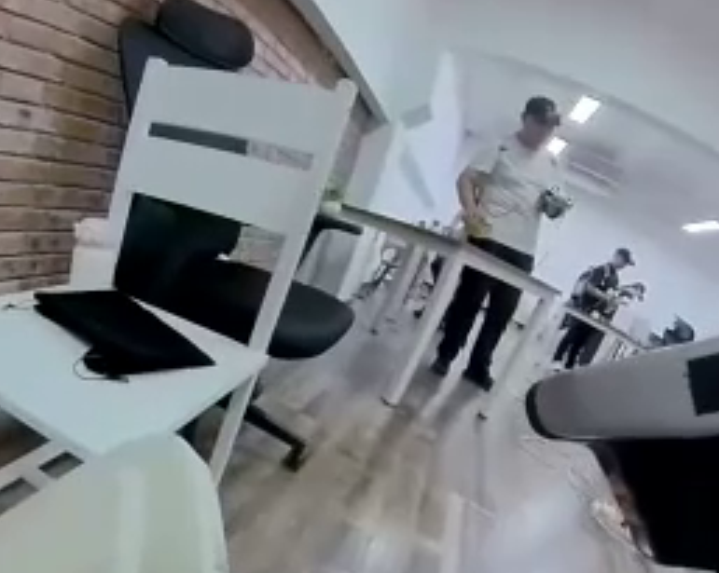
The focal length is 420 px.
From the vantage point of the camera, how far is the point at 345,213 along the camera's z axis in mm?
2363

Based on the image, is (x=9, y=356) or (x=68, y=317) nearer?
(x=9, y=356)

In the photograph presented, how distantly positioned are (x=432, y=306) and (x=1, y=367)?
62.88 inches

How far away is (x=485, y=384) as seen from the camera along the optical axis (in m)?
2.793

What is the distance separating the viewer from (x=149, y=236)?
80.2 cm

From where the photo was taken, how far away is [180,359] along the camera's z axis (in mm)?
481

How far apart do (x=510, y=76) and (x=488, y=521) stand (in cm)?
449.2

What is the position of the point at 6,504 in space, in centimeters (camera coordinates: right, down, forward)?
(-62.0, 37.9, 50.4)

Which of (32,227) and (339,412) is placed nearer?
(32,227)

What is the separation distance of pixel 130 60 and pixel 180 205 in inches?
15.10

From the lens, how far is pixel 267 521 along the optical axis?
827mm

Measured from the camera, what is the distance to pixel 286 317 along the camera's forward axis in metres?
0.825

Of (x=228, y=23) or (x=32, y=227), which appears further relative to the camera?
(x=228, y=23)

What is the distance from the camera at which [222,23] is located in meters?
1.038

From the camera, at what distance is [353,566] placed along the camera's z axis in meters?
0.817

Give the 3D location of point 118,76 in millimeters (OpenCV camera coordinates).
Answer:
(-540, -558, 925)

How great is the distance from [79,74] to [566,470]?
2.522 meters
